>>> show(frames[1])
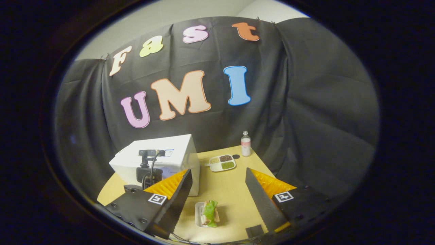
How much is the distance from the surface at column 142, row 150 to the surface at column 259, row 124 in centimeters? 80.6 cm
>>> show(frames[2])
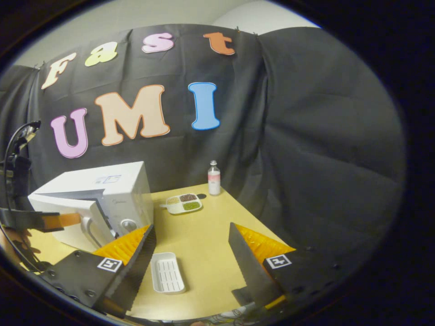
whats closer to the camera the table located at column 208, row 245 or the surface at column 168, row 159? The table located at column 208, row 245
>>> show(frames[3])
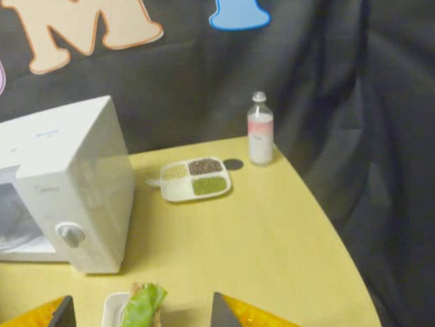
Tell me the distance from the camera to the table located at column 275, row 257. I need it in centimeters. 43.7 cm
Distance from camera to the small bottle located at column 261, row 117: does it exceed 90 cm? No
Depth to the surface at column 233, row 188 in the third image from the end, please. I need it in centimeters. 44.9 cm
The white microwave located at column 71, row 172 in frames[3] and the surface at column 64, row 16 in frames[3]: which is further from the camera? The surface at column 64, row 16 in frames[3]
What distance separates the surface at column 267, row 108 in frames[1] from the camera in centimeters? 74.7 cm
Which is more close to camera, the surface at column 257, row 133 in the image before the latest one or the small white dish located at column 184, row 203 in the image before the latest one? The small white dish located at column 184, row 203 in the image before the latest one
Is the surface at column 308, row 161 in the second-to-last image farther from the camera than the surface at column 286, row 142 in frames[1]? No
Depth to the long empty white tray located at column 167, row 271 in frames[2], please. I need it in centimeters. 26.4 cm
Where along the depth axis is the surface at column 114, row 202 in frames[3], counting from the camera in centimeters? 44.3 cm
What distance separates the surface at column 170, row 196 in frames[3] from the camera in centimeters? 58.8 cm
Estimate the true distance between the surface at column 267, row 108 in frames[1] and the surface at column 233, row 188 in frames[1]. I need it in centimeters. 64.7 cm
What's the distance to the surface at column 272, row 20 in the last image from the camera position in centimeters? 61.2 cm
